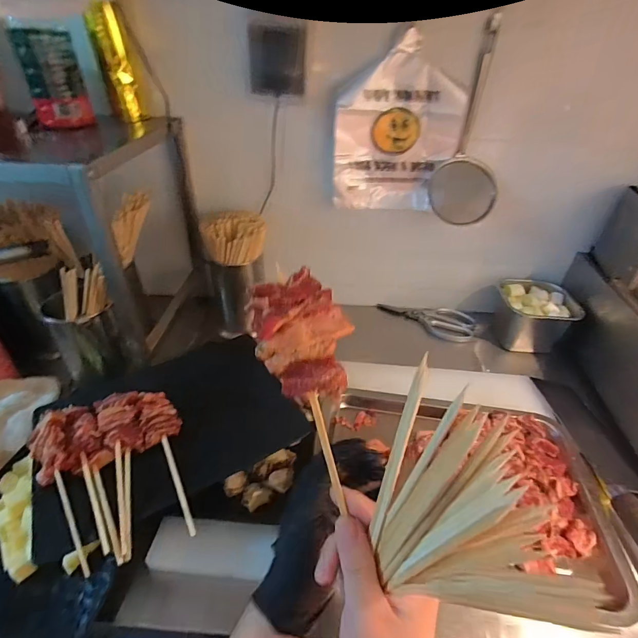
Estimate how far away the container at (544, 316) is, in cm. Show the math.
Endpoints: (493, 315), (585, 315)
Physical span ≈ 18.1 cm
Apparent span = 585 − 493 = 92 px
Focal length ≈ 380 px
Distance = focal length × physical span / apparent span = 380 × 18.1 / 92 = 74.8 cm
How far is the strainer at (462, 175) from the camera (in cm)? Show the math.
Endpoints: (488, 17), (483, 220)
Physical span ≈ 32.1 cm
Apparent span = √((488 − 483)² + (220 − 17)²) = 203 px
Distance = focal length × physical span / apparent span = 380 × 32.1 / 203 = 60.1 cm
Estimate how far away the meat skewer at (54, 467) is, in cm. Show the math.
Endpoints: (60, 411), (87, 577)
Physical span ≈ 17.9 cm
Apparent span = √((87 − 60)² + (577 − 411)²) = 168 px
Distance = focal length × physical span / apparent span = 380 × 17.9 / 168 = 40.5 cm
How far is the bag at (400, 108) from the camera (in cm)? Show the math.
Endpoints: (411, 27), (411, 210)
Physical span ≈ 29.8 cm
Apparent span = 210 − 27 = 183 px
Distance = focal length × physical span / apparent span = 380 × 29.8 / 183 = 61.9 cm
